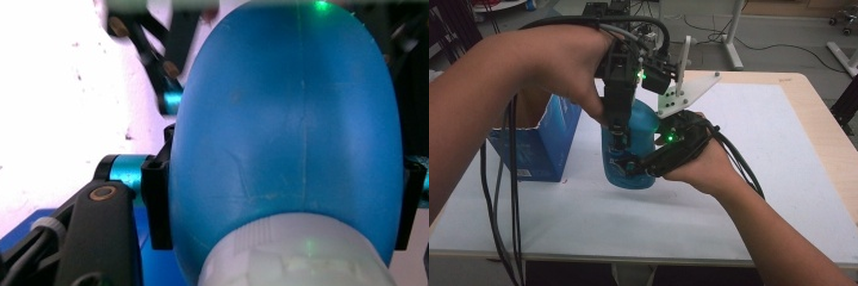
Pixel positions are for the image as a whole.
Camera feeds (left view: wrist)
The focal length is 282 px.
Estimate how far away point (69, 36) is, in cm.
26.6
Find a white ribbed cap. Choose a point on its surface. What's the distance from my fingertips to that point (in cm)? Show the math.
Where the fingertips would meet: at (269, 153), depth ≈ 11.4 cm
White ribbed cap: at (295, 256), depth ≈ 5.2 cm
Forward = object depth - fingertip depth = 5.2 - 11.4 = -6.2 cm
Right of the fingertips ≈ 0.0 cm
Down from the fingertips ≈ 1.5 cm
Total distance = √(forward² + right² + down²) = √((-6.2)² + 0.0² + 1.5²) = 6.4 cm
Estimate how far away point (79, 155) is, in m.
0.31
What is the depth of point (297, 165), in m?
0.07
